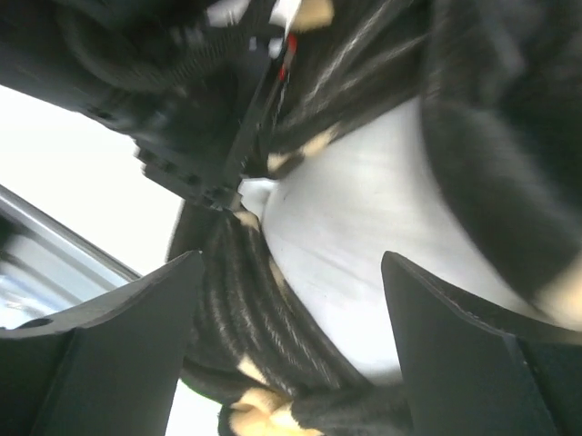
Between point (240, 319) and point (58, 384), the one lying at greater depth is point (240, 319).
In camera coordinates, point (427, 169) has a depth of 18.8 cm.
Point (287, 303) appears at a camera distance of 22.1 cm.
Point (418, 317) has a depth from the camera of 10.9 cm.
Looking through the camera, point (301, 98) is about 20.6 cm away.
Judging by eye, point (42, 253) is 33.4 cm from the camera.
